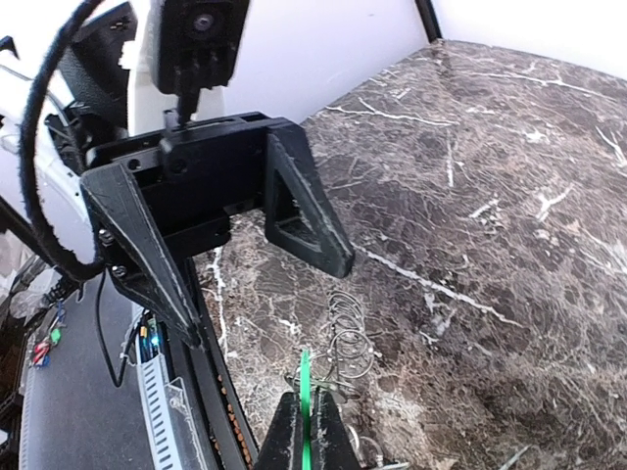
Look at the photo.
between the point at (298,174) and the point at (267,111) which is further from camera Answer: the point at (267,111)
Tell me the distance between the camera and the point at (34,214). Answer in centimeters. Answer: 8.6 centimetres
Depth reading at the point at (11,248) in centimeters? Answer: 94.5 centimetres
Does the point at (172,134) appear deeper in the image than the point at (63,328)? Answer: no
How far does the point at (255,83) lie from the point of view of this shot in centimeters? Answer: 60.9 centimetres
What distance is there between the point at (298,174) and the point at (63,328) in centimeters? Answer: 67.1 centimetres
Determine the distance from the point at (172,134) to the point at (255,83). Answer in centimeters. Answer: 52.9 centimetres
